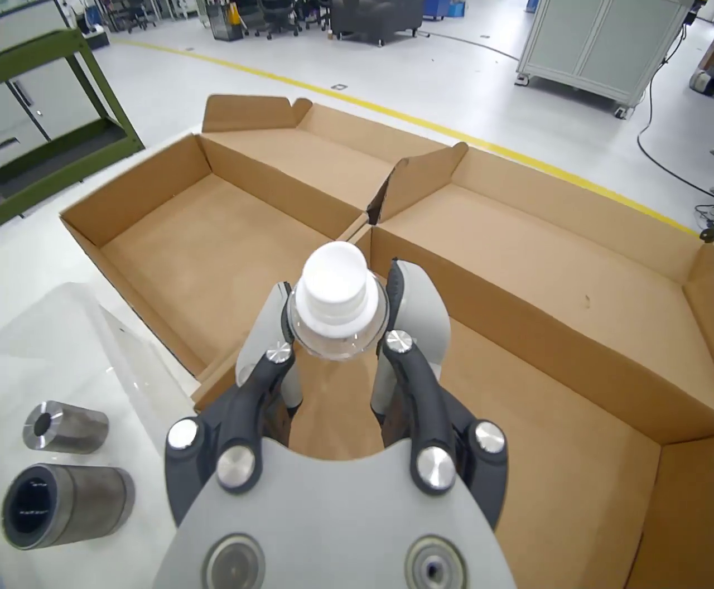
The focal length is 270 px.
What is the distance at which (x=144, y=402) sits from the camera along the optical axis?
0.151 meters

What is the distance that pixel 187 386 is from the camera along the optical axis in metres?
0.249

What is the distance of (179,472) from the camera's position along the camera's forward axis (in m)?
0.060

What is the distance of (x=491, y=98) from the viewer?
1840mm

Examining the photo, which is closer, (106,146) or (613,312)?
(613,312)

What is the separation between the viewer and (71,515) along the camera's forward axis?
0.150m

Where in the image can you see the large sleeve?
[66,504]

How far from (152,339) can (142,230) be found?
179 millimetres

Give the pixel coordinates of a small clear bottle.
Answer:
[336, 297]

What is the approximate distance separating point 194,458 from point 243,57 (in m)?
3.738

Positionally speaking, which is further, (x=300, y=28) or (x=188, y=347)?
(x=300, y=28)

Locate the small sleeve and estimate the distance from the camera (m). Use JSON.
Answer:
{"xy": [66, 426], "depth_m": 0.194}

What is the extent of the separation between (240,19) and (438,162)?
4.545 m

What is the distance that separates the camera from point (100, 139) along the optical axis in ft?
3.058

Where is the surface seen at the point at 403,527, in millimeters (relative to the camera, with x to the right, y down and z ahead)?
(11, 47, 48)

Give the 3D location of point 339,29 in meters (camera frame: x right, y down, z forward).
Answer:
(-0.068, -2.850, 2.874)

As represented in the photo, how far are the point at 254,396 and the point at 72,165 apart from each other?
3.874 ft

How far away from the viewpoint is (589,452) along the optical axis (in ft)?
0.644

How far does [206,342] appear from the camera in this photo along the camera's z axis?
27.0 cm

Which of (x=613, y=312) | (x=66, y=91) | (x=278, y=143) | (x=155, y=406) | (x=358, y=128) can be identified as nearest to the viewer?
(x=155, y=406)
